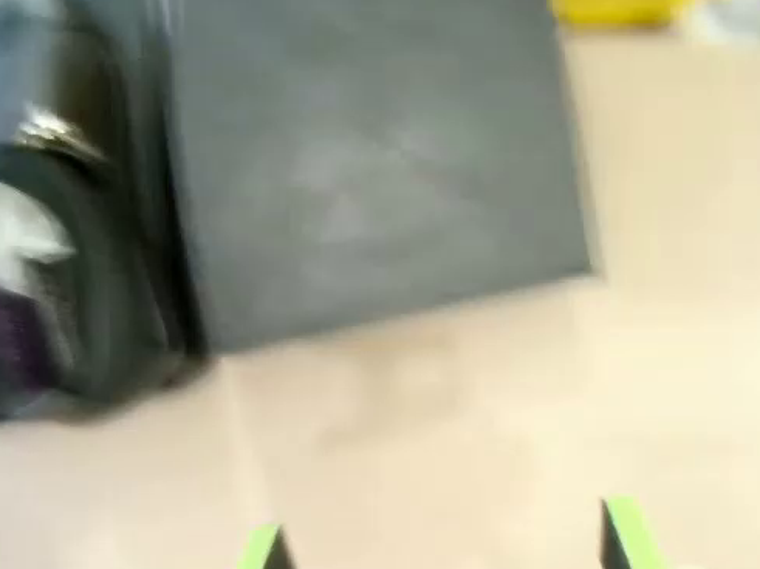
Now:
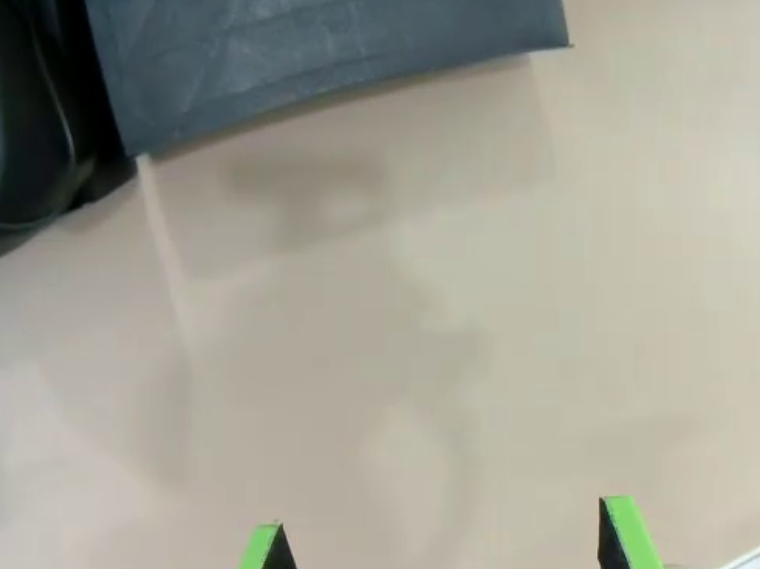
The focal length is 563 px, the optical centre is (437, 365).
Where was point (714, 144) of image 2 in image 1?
[742, 345]
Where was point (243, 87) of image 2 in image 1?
[315, 307]
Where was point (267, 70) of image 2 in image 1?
[336, 293]
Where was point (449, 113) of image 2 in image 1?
[497, 331]
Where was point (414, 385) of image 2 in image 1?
out of view
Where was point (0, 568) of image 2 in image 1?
out of view
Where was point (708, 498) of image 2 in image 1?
out of view
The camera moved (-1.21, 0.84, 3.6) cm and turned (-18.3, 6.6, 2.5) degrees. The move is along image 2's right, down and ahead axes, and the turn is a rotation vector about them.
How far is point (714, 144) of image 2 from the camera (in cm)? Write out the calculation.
In image 1: (742, 345)
Lens distortion: too large to triangulate
Depth ~ 32.6 cm
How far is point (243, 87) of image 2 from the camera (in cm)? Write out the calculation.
In image 1: (315, 307)
Lens distortion: too large to triangulate
Depth ~ 21.2 cm
